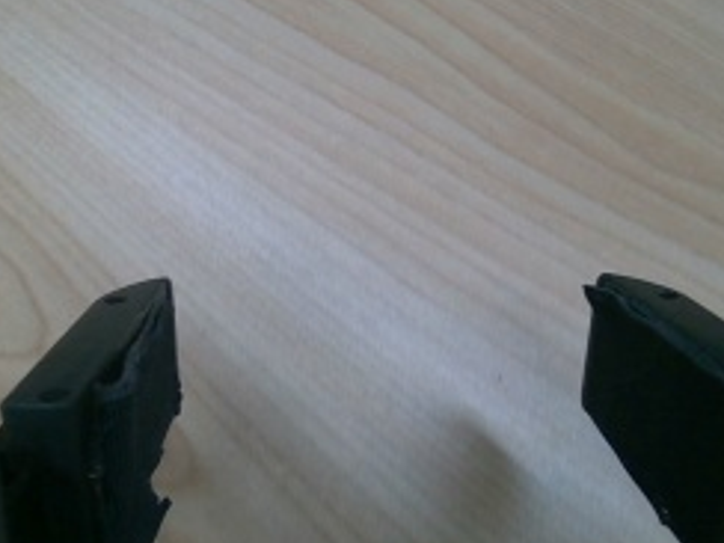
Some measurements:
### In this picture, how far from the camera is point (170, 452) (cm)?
11.2 cm

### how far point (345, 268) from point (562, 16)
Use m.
0.103 m

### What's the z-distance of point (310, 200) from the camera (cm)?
14.0 cm

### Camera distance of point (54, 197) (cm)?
13.0 cm

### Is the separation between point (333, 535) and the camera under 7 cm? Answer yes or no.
no

